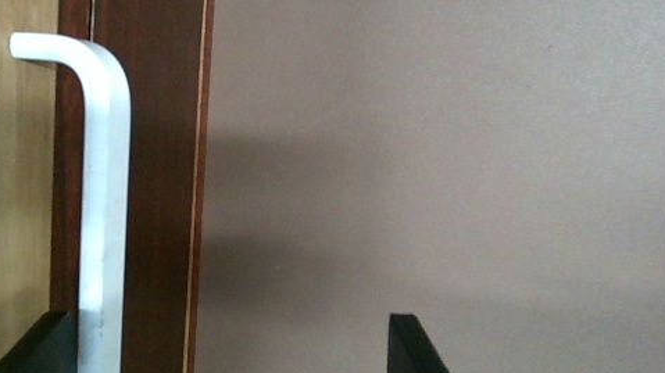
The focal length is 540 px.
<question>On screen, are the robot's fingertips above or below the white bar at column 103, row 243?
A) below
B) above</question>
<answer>A) below</answer>
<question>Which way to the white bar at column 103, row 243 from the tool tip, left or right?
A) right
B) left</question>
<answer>B) left</answer>
